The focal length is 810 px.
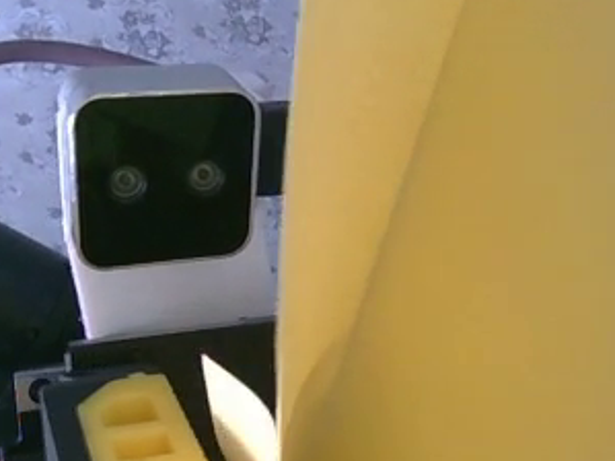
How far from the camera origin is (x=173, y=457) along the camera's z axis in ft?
0.47

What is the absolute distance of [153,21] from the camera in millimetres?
629

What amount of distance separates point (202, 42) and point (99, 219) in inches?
19.47

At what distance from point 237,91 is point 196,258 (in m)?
0.04

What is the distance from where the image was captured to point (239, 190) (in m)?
0.19

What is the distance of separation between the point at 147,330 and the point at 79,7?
18.13 inches

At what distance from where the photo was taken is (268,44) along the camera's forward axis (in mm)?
667

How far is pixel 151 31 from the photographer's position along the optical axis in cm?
63.0

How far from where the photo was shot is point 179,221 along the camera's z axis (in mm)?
189

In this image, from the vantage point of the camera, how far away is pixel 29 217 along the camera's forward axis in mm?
609

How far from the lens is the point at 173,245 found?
19.2 cm

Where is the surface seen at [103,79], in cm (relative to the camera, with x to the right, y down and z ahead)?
(-4.6, -3.4, 17.9)

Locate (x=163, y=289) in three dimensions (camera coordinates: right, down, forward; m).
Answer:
(-0.035, 0.014, 0.196)

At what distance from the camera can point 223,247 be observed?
19.7 centimetres

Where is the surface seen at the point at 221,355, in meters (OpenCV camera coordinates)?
(-0.021, 0.030, 0.191)
